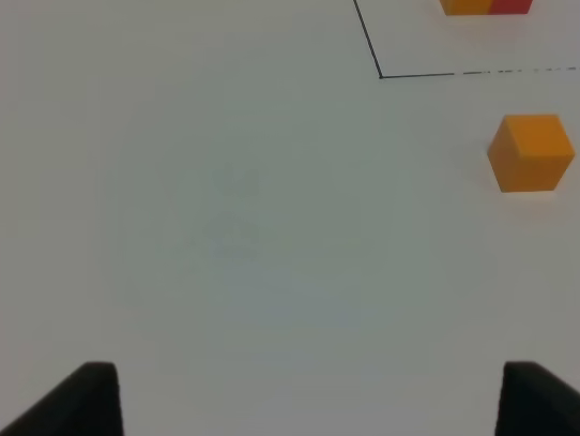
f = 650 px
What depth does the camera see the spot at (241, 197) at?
460 millimetres

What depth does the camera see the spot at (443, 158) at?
498 millimetres

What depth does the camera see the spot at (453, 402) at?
107 millimetres

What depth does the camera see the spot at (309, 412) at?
367 millimetres

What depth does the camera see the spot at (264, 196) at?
461 millimetres

